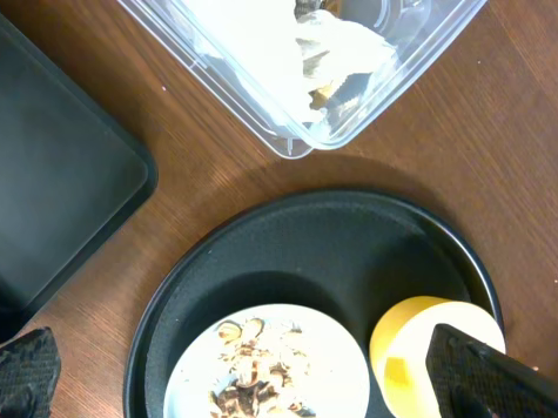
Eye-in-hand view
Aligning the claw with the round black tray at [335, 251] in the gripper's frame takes 3.2 in right and 4.4 in down.
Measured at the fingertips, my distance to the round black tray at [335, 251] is 10.4 in.
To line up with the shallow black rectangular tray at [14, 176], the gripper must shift left.
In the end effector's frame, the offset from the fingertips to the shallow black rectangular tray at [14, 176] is 7.0 in left, 1.2 in down and 8.0 in forward.
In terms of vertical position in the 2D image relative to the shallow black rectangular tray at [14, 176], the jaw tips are further down.
